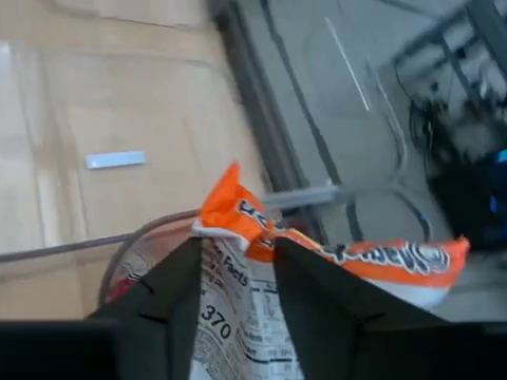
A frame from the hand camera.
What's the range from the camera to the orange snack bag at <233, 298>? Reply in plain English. About 4.2 in.
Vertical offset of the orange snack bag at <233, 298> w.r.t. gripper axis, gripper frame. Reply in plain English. 0.5 in down in the wrist view.
